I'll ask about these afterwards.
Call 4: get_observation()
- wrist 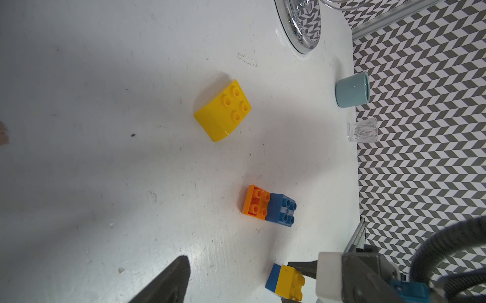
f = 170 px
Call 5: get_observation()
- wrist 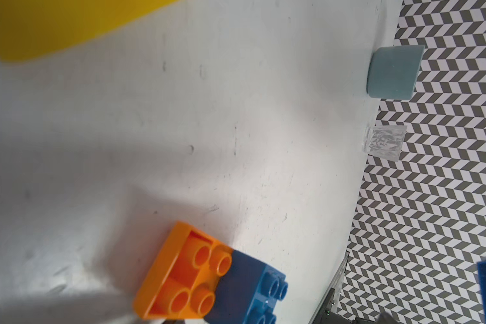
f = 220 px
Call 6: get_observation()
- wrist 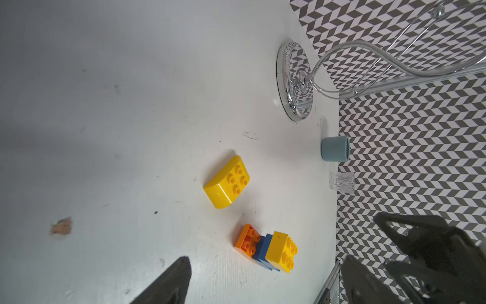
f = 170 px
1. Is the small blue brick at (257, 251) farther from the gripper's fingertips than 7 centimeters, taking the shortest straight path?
Yes.
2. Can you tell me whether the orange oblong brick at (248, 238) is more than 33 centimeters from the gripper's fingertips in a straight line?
No.
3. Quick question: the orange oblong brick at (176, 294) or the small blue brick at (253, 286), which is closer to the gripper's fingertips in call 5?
The small blue brick.
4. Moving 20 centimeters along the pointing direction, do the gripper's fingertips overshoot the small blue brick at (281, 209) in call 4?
Yes.
